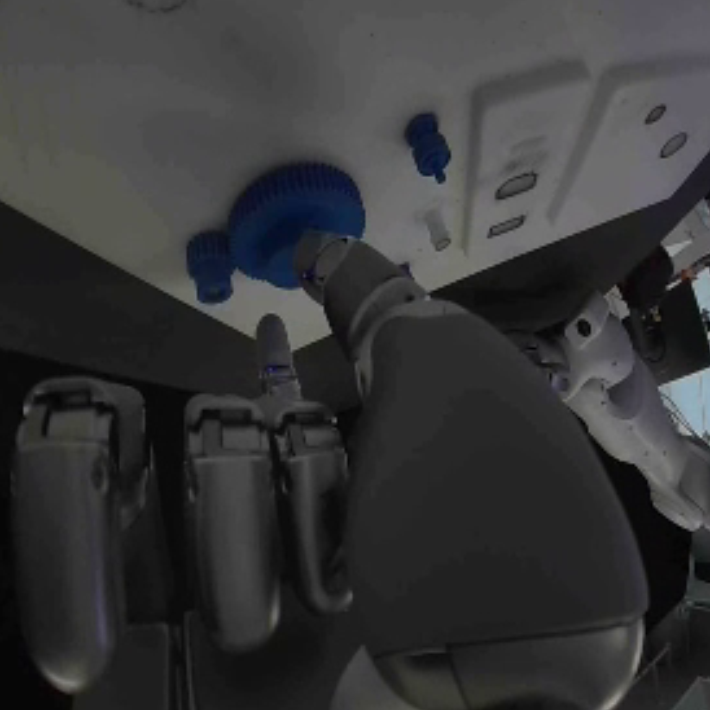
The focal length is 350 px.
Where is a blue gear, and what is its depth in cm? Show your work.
Pixel: (268, 221)
Edges: (236, 265), (348, 176)
Span in the image = √((348 − 236)² + (265 − 176)²) = 143 px
Actual span ≈ 5.4 cm
Depth = focal length × actual span / span in the image = 350 × 5.4 / 143 = 13.2 cm
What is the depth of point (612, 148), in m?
0.15
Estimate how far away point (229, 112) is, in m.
0.09
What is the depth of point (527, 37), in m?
0.09
